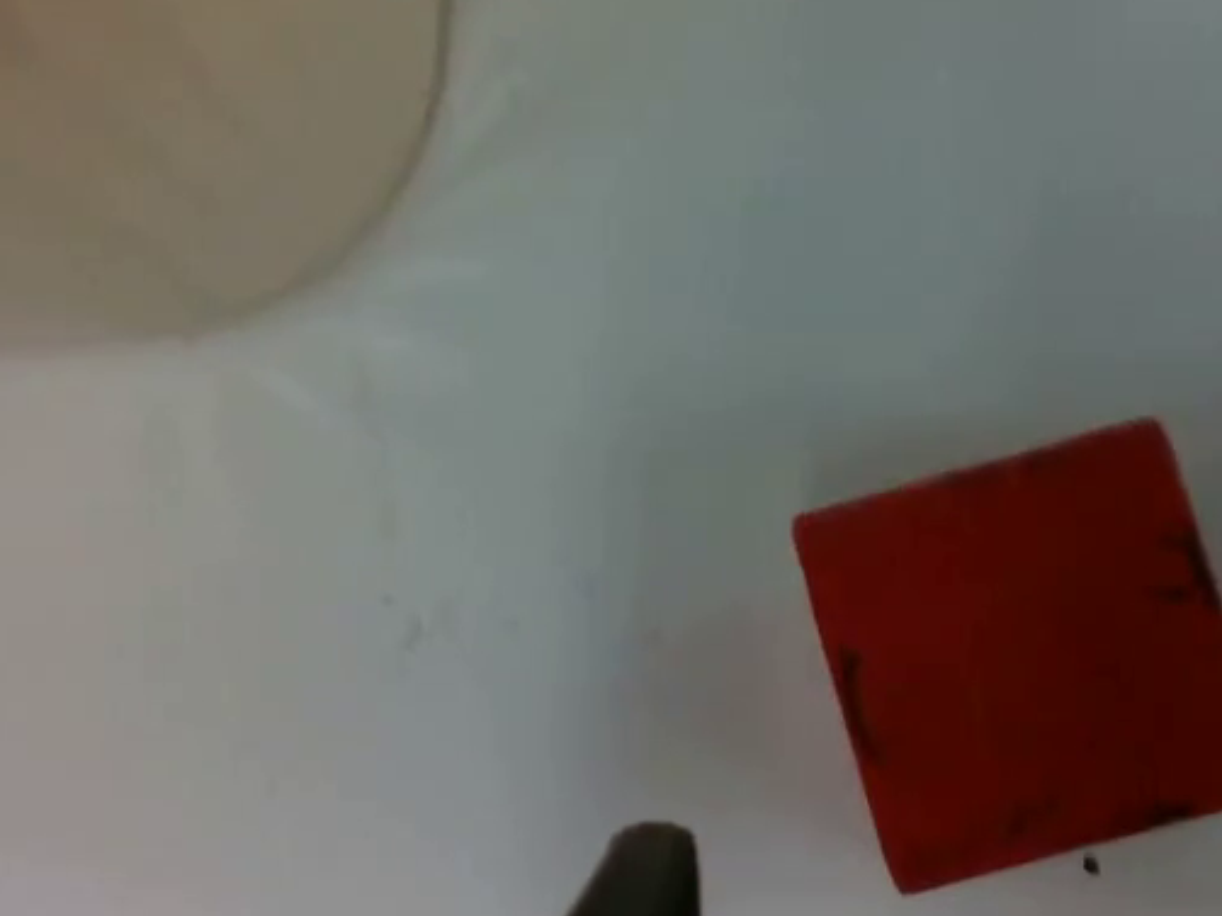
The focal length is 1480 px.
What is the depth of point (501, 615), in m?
0.244
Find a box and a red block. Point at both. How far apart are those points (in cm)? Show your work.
Box: pixel (193, 110), depth: about 19.2 cm
Red block: pixel (1033, 647), depth: about 18.3 cm
Offset in the image plane: about 12.7 cm
Depth offset = 19.2 - 18.3 = 0.9 cm
Straight-line distance = sqrt(offset in the image plane^2 + depth offset^2) = sqrt(12.7^2 + 0.9^2) = 12.7 cm
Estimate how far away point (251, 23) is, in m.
0.190
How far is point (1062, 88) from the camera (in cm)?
25.2
